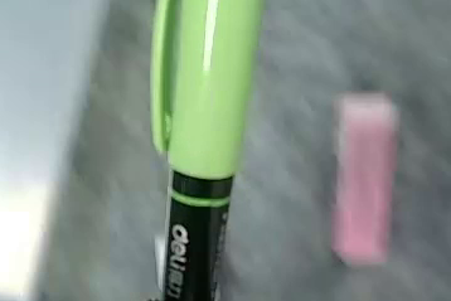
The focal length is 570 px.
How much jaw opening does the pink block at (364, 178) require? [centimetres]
2.2
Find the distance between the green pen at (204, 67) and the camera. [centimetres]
10.0
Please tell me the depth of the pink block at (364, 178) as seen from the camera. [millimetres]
213
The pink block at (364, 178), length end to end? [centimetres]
6.5
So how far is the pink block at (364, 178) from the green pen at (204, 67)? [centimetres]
12.7
